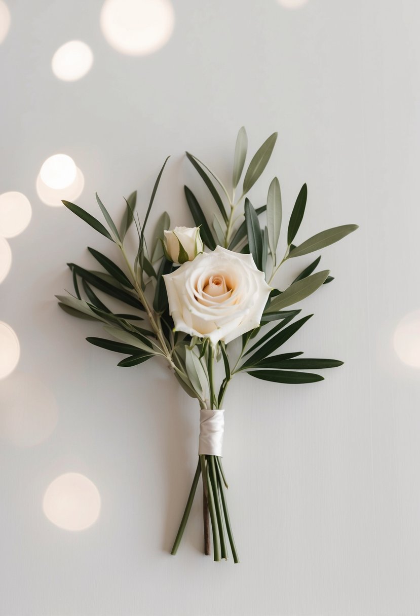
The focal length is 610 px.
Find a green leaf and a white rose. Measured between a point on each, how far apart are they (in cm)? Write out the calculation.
Green leaf: at (152, 199), depth: about 37.3 cm
White rose: at (217, 295), depth: about 34.1 cm
Difference across the image: about 7.1 cm
Depth difference = 37.3 - 34.1 = 3.2 cm
Total distance = sqrt(difference across the image^2 + depth difference^2) = sqrt(7.1^2 + 3.2^2) = 7.8 cm
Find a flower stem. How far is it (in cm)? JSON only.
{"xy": [186, 509], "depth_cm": 36.2}
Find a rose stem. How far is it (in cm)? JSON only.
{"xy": [227, 515], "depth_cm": 36.1}
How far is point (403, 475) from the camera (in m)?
0.386
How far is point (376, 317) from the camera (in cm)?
40.4
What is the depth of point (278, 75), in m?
0.426
